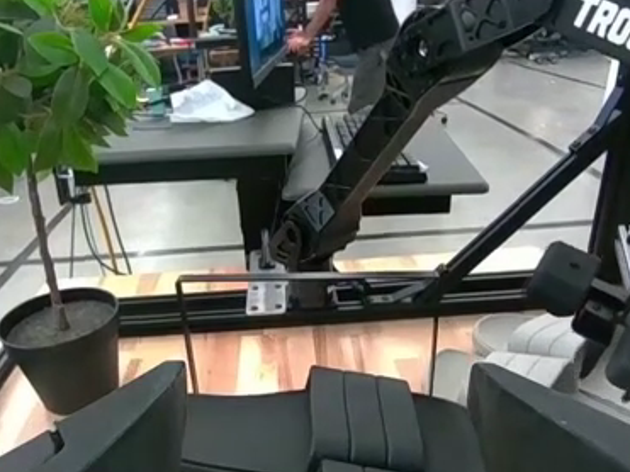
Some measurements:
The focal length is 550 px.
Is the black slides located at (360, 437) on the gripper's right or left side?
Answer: The lateral correction needed for the black slides located at (360, 437) is to the right.
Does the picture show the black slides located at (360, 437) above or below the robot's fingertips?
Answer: In the picture, the black slides located at (360, 437) is below the robot's fingertips.
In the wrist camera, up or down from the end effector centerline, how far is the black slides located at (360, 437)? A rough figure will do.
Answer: In the gripper's frame, the black slides located at (360, 437) sits relative to its pointing line, up or down, at 164 mm down.
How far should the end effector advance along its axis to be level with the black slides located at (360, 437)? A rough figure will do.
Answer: The gripper's remaining advance to be level with the black slides located at (360, 437) is 216 mm.
